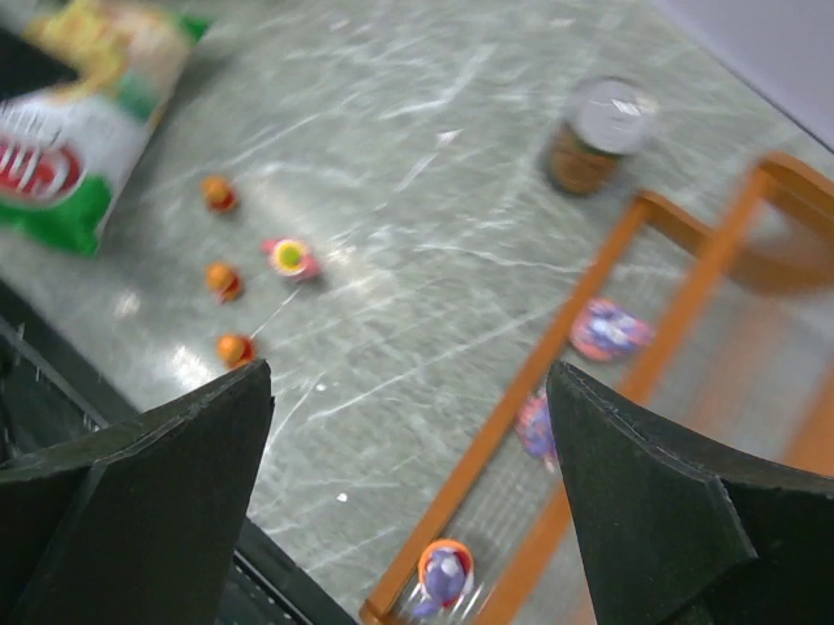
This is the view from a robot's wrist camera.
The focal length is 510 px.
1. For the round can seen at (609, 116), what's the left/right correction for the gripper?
Right by 16.3 cm.
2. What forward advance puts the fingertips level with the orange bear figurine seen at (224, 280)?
24.2 cm.
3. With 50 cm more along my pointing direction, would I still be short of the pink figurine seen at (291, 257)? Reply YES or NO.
NO.
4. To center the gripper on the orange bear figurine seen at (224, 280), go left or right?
Left.
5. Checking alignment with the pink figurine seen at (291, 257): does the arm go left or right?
Left.
